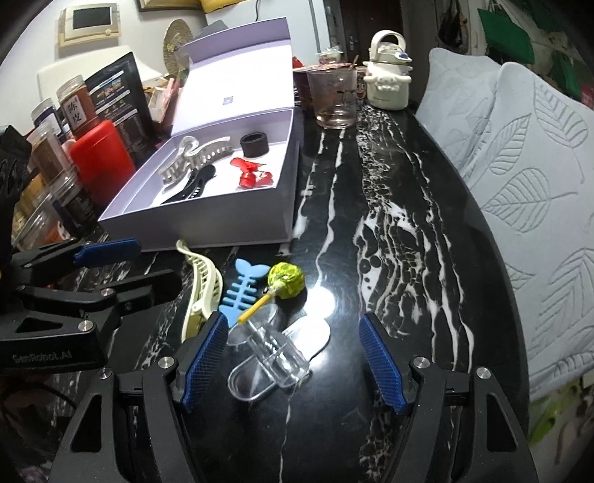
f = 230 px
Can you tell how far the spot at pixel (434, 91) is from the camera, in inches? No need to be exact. 22
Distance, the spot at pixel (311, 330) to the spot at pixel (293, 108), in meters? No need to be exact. 0.31
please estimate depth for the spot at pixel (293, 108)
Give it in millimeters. 309
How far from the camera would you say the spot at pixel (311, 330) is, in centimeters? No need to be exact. 15
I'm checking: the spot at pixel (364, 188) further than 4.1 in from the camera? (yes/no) Yes.
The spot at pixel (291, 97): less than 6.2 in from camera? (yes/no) No.
